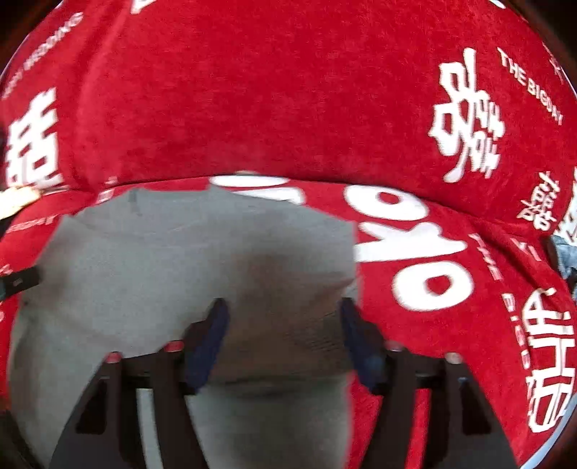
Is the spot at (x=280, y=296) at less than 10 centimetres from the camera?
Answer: Nope
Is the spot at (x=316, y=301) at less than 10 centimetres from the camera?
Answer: Nope
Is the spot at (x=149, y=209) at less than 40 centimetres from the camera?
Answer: Yep
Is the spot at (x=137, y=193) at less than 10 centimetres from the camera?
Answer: Nope
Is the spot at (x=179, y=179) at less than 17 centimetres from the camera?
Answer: Nope
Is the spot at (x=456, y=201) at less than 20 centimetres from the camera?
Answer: Nope
